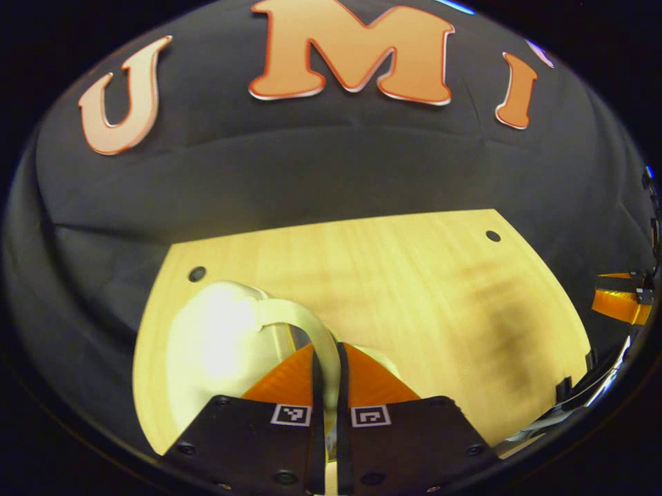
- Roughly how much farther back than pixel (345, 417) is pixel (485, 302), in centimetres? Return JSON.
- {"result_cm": 33.6}
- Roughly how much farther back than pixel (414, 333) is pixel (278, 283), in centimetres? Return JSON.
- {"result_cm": 11.5}
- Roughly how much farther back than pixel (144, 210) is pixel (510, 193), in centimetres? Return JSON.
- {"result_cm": 6.9}
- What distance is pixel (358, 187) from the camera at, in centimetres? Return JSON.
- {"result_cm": 47.4}
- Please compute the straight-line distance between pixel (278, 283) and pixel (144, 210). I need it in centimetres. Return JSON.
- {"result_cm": 43.3}
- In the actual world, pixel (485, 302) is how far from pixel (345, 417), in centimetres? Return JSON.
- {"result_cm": 48.7}
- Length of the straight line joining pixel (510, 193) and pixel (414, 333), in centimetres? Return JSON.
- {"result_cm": 55.7}
